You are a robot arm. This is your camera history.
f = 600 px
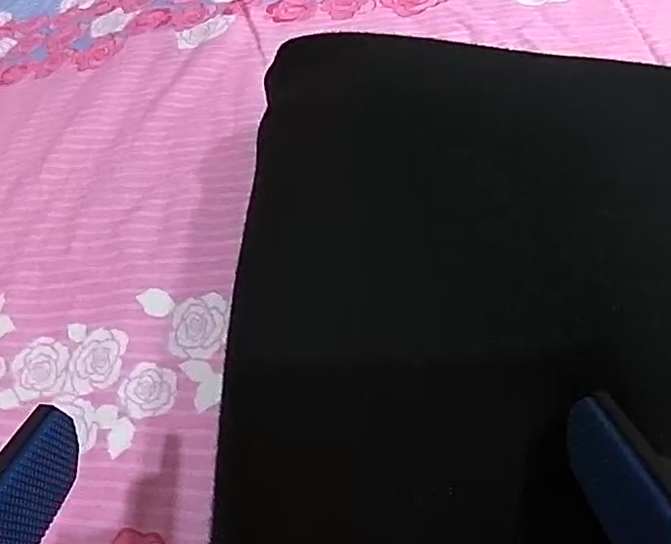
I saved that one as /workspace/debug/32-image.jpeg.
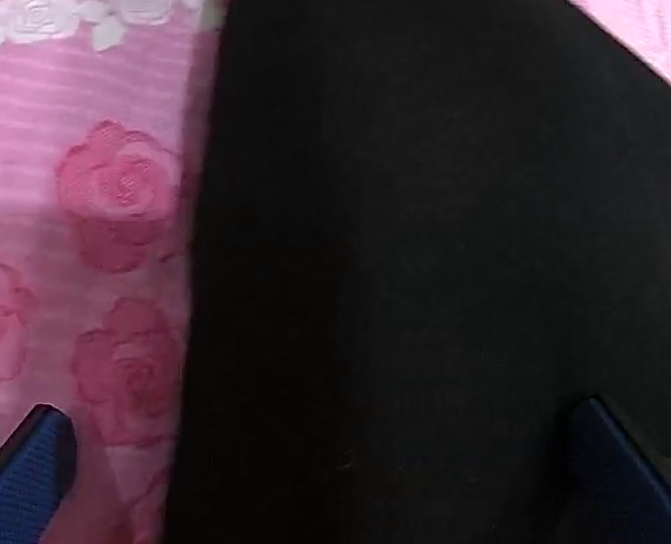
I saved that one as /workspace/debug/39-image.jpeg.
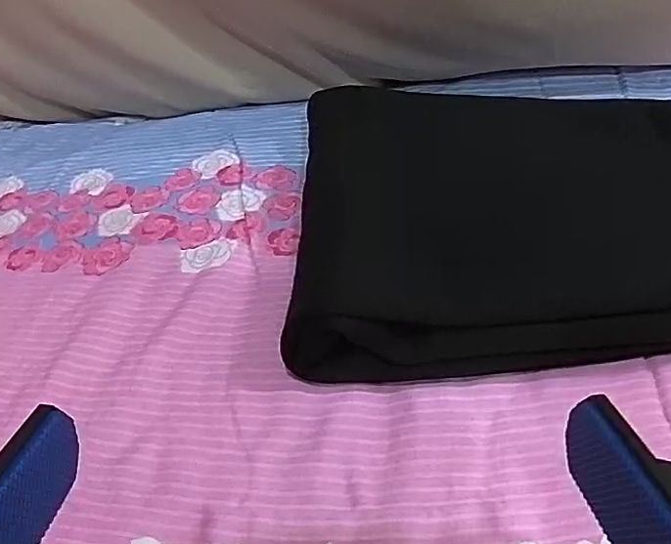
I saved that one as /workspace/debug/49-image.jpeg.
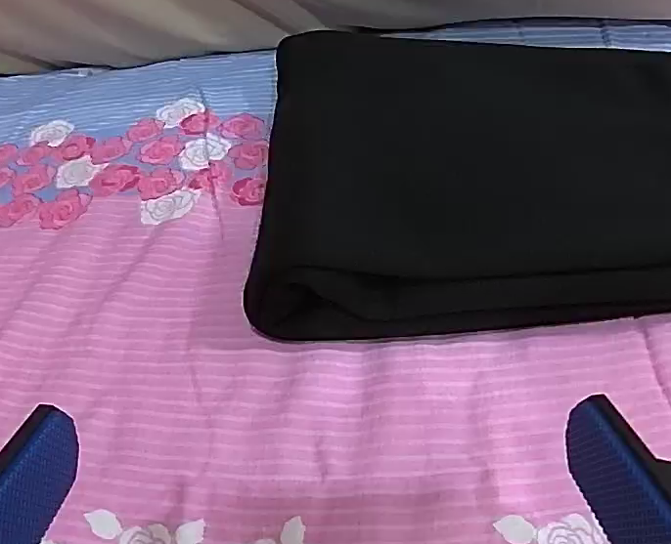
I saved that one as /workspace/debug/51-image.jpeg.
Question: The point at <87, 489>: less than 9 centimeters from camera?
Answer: No

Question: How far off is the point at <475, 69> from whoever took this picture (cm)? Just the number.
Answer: 32.1

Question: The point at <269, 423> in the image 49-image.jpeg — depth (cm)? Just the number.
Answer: 26.0

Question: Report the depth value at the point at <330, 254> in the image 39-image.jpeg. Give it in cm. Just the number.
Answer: 11.9

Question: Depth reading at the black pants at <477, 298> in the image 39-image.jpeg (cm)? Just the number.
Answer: 12.5

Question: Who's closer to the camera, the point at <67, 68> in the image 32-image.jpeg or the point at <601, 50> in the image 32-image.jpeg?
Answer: point at <601, 50> in the image 32-image.jpeg

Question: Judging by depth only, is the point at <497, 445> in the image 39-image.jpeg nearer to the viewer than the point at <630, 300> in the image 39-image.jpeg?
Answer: Yes

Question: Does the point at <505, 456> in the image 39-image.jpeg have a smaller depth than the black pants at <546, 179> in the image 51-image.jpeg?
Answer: Yes

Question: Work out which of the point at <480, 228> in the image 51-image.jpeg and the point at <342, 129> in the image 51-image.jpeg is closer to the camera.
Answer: point at <480, 228> in the image 51-image.jpeg

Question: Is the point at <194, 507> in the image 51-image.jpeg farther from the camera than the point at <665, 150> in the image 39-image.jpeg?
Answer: Yes

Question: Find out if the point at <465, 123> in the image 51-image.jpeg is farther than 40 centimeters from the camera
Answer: No

